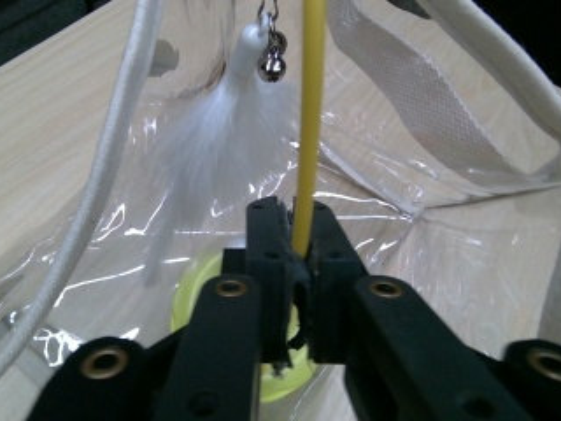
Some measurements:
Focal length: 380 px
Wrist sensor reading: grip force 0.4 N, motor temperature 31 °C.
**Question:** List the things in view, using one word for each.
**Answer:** gripper, rod, bag, straps, tuft, bells, table

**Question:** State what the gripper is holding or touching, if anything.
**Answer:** A thin yellow rod

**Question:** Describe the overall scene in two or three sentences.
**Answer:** A black gripper reaches over a clear plastic bag with white straps, which rests on a light wood-grain surface. A thin yellow rod is between the gripper's fingers, and a fluffy white tuft with small silver bells hangs nearby. A round yellow-green object is partly visible beneath the gripper.

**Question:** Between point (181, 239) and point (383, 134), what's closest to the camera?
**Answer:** Point (181, 239) is nearer.

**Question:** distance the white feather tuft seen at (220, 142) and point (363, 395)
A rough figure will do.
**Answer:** approx 26 cm

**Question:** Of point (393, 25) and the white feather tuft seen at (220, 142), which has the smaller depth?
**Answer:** The white feather tuft seen at (220, 142) is nearer the lens.

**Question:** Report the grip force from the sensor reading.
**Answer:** 0.4 N

